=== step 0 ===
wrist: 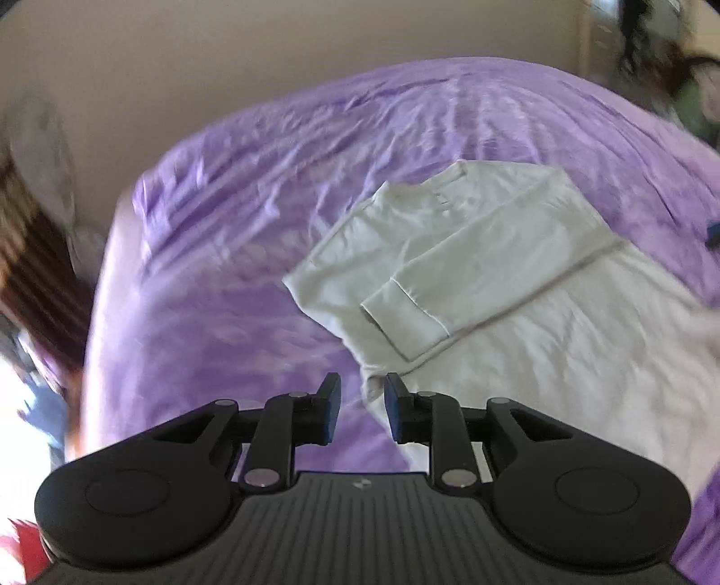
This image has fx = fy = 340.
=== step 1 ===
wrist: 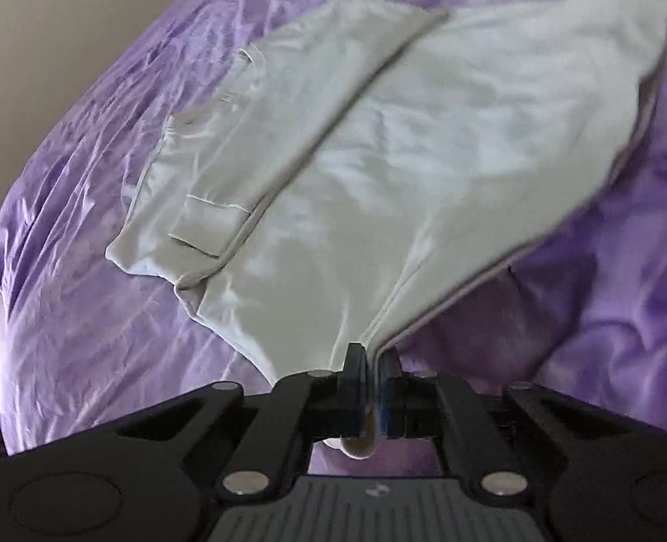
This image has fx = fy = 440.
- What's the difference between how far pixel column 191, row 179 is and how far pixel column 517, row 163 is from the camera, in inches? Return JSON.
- {"value_in": 9.2}
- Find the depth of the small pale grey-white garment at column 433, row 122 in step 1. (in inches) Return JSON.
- {"value_in": 14.3}
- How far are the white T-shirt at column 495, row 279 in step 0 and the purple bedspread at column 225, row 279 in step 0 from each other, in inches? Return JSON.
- {"value_in": 14.5}
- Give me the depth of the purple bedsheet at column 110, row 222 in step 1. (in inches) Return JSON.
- {"value_in": 22.4}
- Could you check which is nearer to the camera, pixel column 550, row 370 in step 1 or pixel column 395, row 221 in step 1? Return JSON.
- {"value": "pixel column 550, row 370 in step 1"}
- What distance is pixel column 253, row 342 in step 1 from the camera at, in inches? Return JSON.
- {"value_in": 12.4}
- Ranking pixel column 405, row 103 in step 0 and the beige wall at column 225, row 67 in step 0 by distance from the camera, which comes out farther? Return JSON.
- {"value": "beige wall at column 225, row 67 in step 0"}
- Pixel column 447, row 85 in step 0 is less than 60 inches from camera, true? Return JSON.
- {"value": true}
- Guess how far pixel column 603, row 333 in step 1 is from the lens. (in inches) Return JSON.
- {"value_in": 7.5}
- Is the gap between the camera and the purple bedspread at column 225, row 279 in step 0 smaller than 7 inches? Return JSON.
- {"value": false}
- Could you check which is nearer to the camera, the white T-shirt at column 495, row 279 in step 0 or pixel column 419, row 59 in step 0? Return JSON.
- {"value": "white T-shirt at column 495, row 279 in step 0"}
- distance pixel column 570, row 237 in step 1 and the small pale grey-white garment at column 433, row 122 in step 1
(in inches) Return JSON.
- {"value_in": 7.5}
